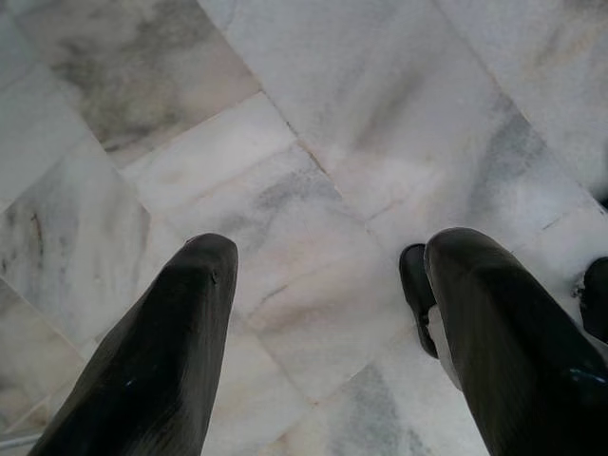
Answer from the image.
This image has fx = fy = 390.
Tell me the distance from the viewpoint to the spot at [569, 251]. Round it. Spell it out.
Twenty-five inches

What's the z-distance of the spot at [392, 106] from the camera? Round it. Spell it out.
Twenty-six inches

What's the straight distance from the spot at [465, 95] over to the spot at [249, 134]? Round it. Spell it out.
Fifteen inches

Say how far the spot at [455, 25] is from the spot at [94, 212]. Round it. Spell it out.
Twenty-eight inches

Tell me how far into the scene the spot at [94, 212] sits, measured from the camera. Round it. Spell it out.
Twenty-eight inches

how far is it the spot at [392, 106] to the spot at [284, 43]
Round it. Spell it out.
Nine inches

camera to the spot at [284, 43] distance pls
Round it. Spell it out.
Twenty-six inches

